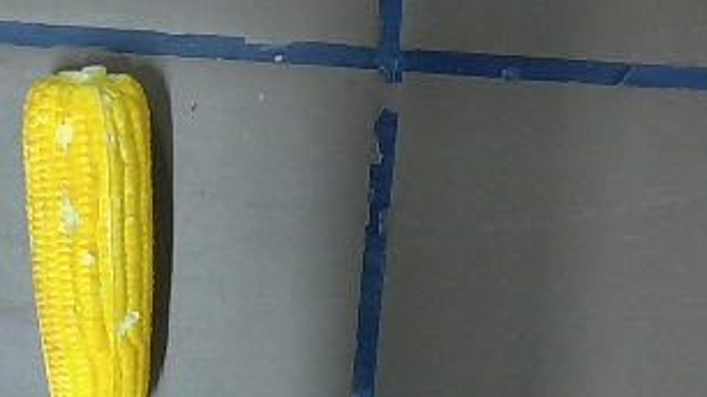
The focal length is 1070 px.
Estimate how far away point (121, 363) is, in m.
0.441
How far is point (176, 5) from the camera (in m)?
0.455
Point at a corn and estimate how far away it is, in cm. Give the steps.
Position in the image: (88, 151)
Edge pixels: (32, 282), (150, 277)
Span in pixels = sqrt((150 - 32)^2 + (282 - 277)^2) = 118 px
Real span: about 4.7 cm
Depth = focal length * real span / span in pixels = 1070 * 4.7 / 118 = 42.6 cm
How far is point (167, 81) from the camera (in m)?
0.462
